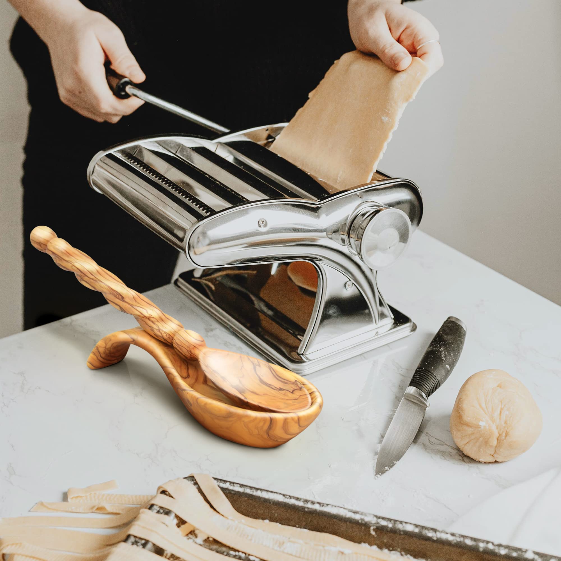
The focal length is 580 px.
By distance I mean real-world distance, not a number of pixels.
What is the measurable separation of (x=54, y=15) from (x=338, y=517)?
35.4 inches

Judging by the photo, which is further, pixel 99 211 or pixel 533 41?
pixel 533 41

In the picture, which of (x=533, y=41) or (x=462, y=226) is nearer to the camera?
(x=533, y=41)

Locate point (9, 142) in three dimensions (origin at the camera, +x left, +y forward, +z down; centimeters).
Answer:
(50, 108, -25)

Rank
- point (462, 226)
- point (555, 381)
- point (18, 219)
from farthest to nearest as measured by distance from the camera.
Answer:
point (462, 226), point (18, 219), point (555, 381)

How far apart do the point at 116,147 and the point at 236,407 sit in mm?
386

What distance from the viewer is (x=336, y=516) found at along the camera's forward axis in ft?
1.64

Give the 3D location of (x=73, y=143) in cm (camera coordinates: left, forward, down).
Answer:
(41, 117, -27)

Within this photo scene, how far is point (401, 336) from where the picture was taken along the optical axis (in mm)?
840

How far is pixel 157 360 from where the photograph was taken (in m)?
0.68

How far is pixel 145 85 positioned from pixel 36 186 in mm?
295

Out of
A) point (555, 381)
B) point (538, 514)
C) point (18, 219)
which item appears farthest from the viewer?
point (18, 219)

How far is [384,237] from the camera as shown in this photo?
2.32 feet

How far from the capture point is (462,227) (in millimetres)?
1918

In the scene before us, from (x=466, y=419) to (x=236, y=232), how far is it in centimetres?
32

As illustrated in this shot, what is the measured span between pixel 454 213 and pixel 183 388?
150 cm

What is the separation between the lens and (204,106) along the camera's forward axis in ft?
4.16

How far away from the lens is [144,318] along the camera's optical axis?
0.66 meters

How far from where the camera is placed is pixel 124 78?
0.91 m

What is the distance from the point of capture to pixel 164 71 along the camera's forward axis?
3.90 feet

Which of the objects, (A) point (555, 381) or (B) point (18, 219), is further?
(B) point (18, 219)

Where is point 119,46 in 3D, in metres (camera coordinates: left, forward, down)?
(0.26, 0.94, -0.38)

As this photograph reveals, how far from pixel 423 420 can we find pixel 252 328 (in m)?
0.25
